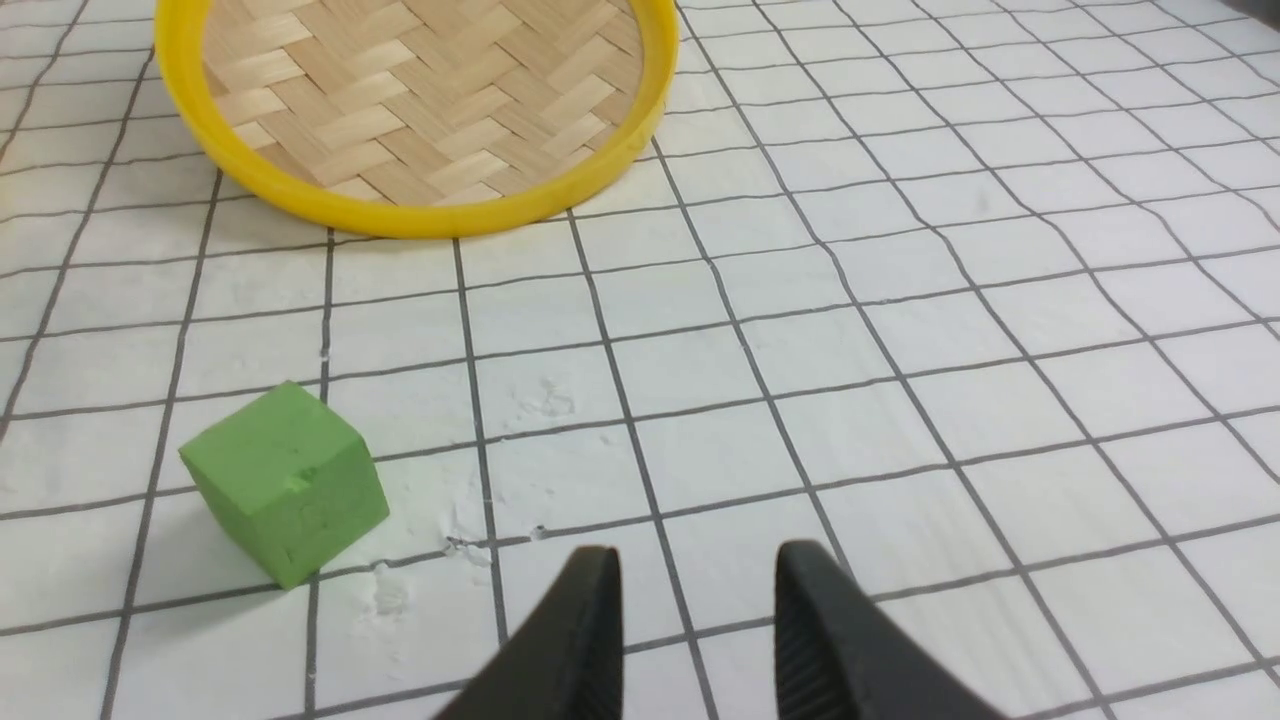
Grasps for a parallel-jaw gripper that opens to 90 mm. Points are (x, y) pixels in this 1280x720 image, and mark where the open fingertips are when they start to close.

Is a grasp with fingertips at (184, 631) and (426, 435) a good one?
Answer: Yes

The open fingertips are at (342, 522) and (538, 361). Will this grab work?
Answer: No

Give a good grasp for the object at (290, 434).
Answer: [[211, 566], [378, 459]]

